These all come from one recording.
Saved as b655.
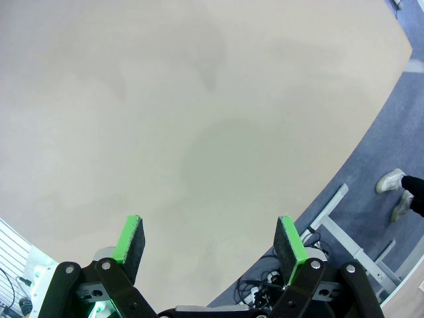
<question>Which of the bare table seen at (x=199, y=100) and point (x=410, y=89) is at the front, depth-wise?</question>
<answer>bare table seen at (x=199, y=100)</answer>
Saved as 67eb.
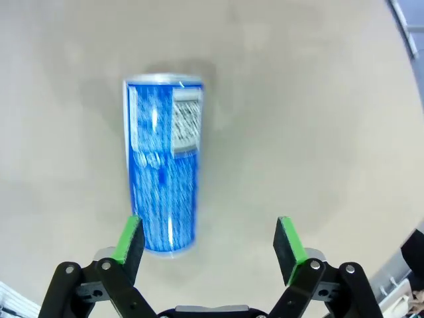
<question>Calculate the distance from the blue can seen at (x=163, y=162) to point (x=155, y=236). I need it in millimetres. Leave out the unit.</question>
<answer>63</answer>
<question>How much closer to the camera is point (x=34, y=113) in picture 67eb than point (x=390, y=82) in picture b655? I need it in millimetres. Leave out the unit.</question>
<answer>114</answer>
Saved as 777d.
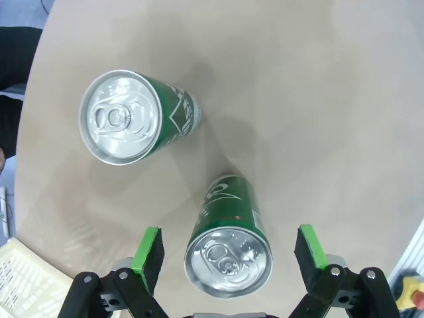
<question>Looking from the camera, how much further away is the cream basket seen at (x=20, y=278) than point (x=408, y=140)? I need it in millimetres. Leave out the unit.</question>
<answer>47</answer>
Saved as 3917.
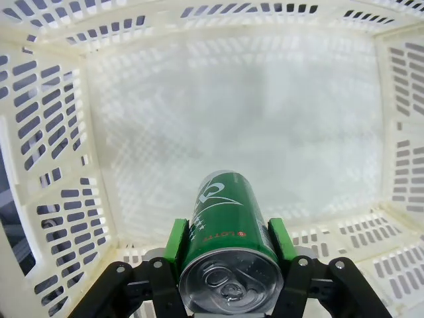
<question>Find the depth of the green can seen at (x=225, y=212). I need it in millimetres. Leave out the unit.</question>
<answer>130</answer>
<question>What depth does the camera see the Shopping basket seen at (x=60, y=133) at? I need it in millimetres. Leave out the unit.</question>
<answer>184</answer>
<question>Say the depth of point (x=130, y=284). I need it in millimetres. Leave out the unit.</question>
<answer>89</answer>
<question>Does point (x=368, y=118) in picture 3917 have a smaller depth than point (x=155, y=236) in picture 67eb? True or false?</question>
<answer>False</answer>
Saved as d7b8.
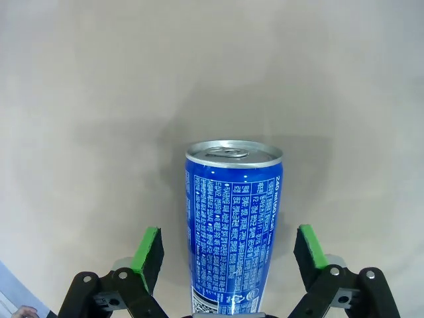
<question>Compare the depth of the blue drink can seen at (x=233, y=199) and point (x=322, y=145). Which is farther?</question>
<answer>point (x=322, y=145)</answer>
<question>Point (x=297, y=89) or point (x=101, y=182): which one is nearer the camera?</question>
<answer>point (x=297, y=89)</answer>
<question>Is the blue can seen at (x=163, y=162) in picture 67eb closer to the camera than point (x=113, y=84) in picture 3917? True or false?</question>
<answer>True</answer>
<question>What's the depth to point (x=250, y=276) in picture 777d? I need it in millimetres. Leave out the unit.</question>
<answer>132</answer>
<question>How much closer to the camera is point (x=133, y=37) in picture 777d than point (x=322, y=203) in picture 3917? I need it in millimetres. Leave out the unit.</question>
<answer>37</answer>
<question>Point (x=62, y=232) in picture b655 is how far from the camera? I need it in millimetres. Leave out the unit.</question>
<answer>270</answer>
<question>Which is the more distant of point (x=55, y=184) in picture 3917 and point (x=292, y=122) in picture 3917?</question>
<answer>point (x=292, y=122) in picture 3917</answer>
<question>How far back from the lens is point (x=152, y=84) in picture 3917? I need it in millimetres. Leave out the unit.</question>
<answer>236</answer>
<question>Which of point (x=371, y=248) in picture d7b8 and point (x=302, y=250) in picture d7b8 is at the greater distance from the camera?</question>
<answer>point (x=371, y=248) in picture d7b8</answer>
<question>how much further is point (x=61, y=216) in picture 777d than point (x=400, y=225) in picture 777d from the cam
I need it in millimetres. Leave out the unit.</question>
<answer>54</answer>
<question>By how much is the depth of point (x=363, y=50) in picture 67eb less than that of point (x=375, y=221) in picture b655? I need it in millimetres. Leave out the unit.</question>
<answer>1302</answer>
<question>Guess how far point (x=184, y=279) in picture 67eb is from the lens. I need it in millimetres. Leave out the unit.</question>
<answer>266</answer>
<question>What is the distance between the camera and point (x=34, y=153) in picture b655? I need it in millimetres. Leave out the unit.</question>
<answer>235</answer>
